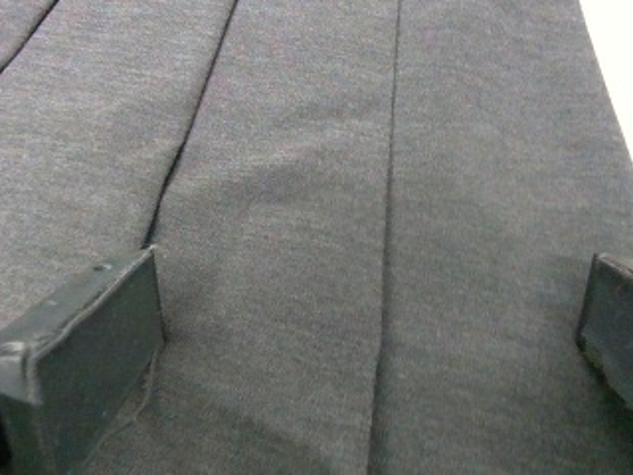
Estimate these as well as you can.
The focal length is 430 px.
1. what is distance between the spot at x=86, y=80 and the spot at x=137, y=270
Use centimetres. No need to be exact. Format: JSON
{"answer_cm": 9}
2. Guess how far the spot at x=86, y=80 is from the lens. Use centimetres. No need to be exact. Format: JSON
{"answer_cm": 14}
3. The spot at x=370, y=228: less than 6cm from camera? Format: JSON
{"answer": false}
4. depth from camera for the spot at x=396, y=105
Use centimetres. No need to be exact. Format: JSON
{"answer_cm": 13}
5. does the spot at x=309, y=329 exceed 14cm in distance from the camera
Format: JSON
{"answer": false}
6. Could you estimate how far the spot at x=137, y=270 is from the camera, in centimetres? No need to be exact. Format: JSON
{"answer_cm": 8}
